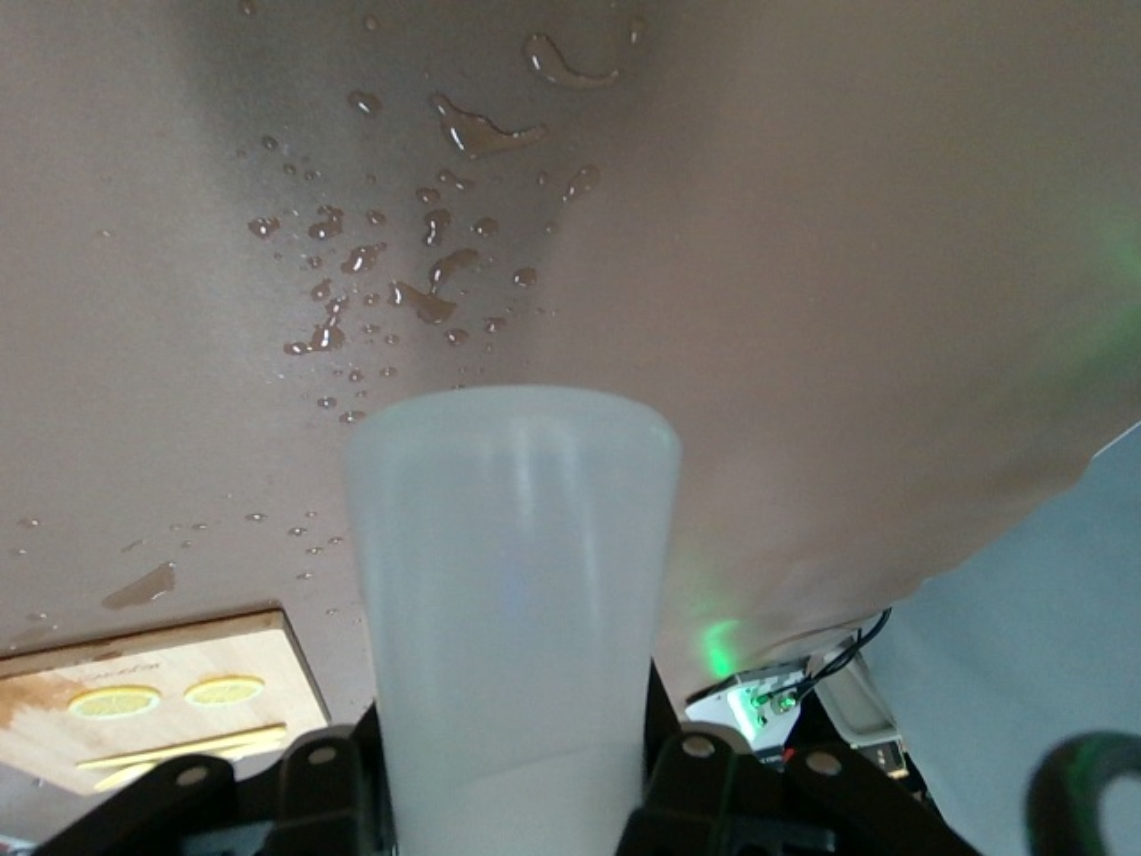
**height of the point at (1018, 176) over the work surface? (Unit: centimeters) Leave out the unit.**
0.0

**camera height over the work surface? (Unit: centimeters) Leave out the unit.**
22.6

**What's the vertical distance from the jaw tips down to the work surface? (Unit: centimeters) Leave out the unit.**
18.3

